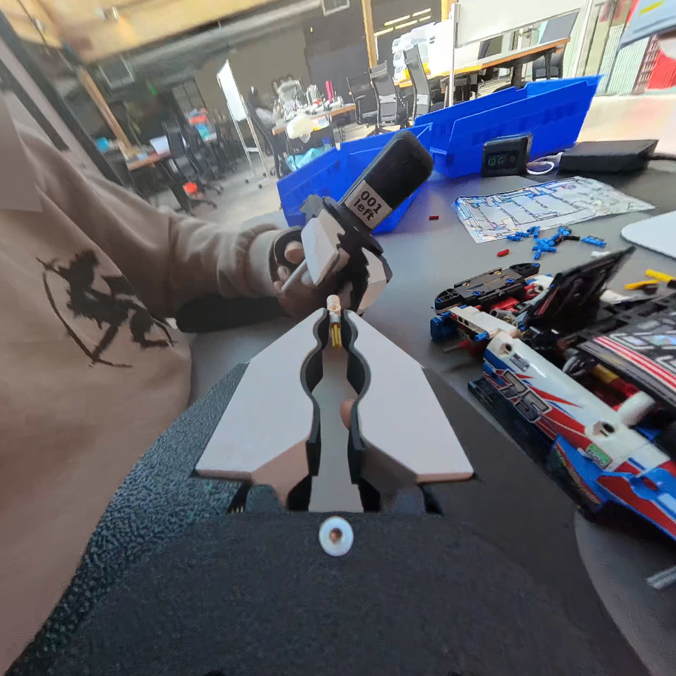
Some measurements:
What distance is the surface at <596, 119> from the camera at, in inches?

120.9

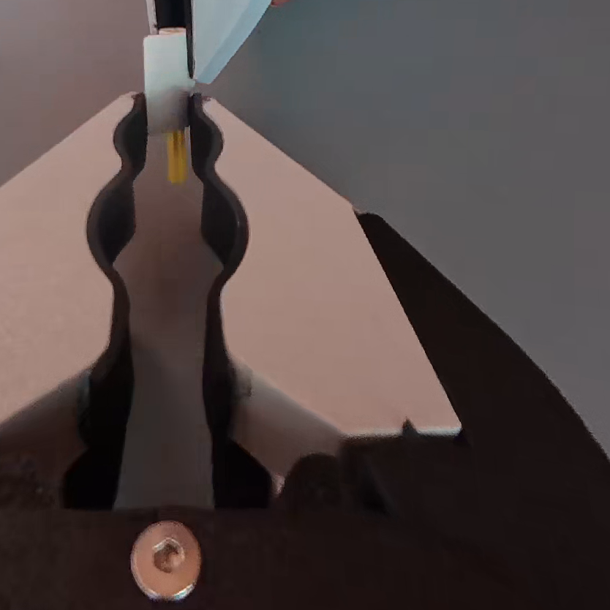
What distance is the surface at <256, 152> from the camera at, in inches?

4.2

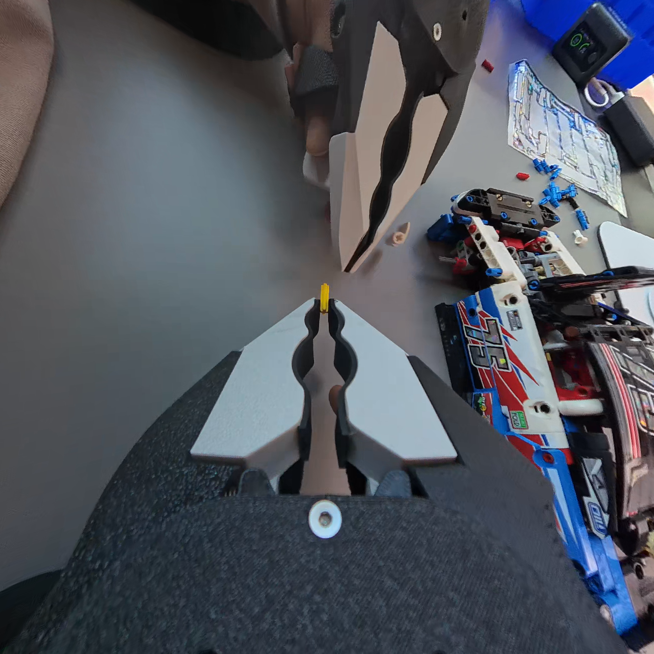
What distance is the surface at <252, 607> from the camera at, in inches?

1.6

